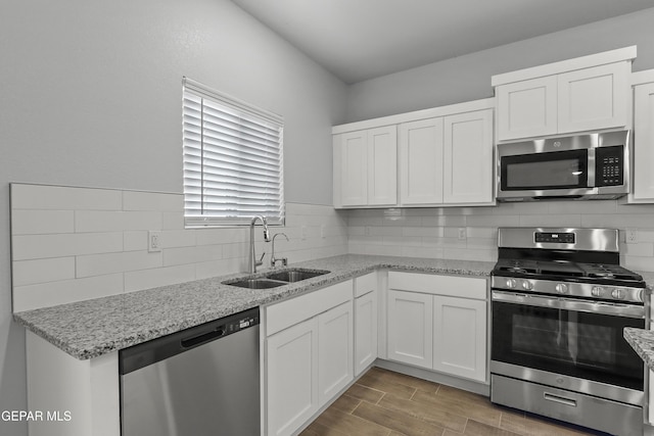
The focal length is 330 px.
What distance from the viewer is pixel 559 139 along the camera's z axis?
232 cm

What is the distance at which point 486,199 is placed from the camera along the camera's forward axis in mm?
2623

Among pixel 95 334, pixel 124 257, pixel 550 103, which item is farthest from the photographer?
pixel 550 103

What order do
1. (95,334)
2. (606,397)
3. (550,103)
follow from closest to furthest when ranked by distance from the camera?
(95,334) → (606,397) → (550,103)

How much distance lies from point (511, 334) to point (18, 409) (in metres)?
2.64

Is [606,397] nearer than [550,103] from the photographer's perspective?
Yes

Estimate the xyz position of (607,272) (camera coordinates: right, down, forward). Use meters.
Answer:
(1.81, 0.35, 2.11)

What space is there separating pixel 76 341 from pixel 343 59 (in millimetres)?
2961

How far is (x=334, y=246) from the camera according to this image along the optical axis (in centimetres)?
339

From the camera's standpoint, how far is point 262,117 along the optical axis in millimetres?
2525

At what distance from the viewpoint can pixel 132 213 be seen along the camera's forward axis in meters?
1.68

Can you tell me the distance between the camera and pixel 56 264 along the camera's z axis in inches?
55.1

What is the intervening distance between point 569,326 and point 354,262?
1.52 m

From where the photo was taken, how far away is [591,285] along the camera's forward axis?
198 cm

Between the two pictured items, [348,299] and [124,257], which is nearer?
[124,257]

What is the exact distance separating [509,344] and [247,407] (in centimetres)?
175

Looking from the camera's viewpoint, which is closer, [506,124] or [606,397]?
[606,397]

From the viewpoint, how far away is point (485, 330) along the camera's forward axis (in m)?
2.36

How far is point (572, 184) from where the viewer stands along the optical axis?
229 cm

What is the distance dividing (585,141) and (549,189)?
38 centimetres

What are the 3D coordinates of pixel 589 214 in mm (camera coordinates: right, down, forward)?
(2013, -24, 2521)

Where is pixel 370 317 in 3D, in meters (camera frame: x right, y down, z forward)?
(0.35, 0.81, 2.67)

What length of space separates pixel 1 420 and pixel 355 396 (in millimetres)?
1929
